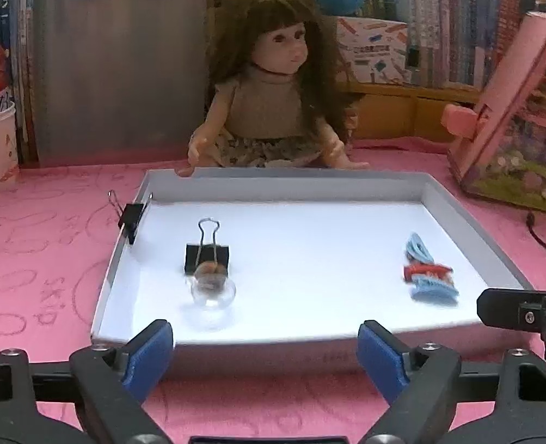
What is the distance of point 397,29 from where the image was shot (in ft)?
1.750

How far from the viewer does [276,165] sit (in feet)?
1.532

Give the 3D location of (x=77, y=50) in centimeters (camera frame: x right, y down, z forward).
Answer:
(-24.8, -21.9, 44.4)

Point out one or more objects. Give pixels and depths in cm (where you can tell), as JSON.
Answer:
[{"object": "binder clip", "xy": [208, 256], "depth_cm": 30.7}, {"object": "small glass bottle", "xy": [210, 297]}]

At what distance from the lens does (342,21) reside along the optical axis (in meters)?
0.511

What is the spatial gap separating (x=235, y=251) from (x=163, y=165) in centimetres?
21.1

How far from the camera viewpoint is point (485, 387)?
0.084 metres

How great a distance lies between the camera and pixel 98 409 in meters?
0.068

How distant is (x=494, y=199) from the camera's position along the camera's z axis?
0.463m

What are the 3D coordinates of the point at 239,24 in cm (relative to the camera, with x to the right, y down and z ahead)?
(-3.5, -21.0, 39.7)

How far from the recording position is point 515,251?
1.194ft

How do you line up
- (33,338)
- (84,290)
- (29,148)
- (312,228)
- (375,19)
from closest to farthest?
(33,338), (84,290), (312,228), (29,148), (375,19)

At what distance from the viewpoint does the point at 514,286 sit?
0.278 m

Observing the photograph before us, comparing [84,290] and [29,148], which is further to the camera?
[29,148]

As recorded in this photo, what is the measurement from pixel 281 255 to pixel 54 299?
185 millimetres

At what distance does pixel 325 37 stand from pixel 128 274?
0.353m

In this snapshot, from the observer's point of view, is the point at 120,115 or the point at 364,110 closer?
the point at 120,115

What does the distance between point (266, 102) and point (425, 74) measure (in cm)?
29.3
